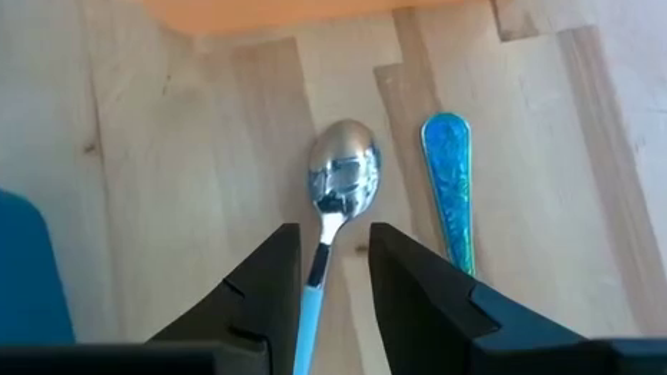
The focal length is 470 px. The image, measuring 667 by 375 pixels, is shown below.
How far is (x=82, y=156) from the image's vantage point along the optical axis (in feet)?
0.61

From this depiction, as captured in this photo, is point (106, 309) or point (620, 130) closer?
point (106, 309)

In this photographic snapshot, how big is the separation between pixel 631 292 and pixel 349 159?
0.13 m

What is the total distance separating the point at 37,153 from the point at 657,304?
26.6cm

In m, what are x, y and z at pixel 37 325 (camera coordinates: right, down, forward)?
(-0.102, 0.048, 0.154)

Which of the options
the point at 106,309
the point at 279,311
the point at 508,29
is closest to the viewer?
the point at 279,311

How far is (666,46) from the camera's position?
21.1cm

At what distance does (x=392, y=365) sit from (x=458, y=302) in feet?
0.10

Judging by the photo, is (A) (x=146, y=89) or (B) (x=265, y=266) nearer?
(B) (x=265, y=266)

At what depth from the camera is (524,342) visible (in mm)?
61

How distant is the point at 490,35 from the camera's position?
0.20m

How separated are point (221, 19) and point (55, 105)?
80mm

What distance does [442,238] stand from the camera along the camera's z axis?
19.7 centimetres

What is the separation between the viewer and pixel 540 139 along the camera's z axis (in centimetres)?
20.3

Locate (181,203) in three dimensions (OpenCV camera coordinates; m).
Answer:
(-0.063, 0.007, 0.189)

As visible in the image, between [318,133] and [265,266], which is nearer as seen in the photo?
[265,266]

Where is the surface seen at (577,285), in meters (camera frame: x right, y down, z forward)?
(0.101, 0.040, 0.201)

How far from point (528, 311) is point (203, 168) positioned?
148 millimetres

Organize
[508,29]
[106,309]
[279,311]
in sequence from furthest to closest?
[508,29], [106,309], [279,311]

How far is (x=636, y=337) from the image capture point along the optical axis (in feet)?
0.68

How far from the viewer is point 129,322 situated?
0.606 ft

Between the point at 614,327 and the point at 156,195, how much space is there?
0.647 feet

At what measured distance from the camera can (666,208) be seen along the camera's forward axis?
20.6cm
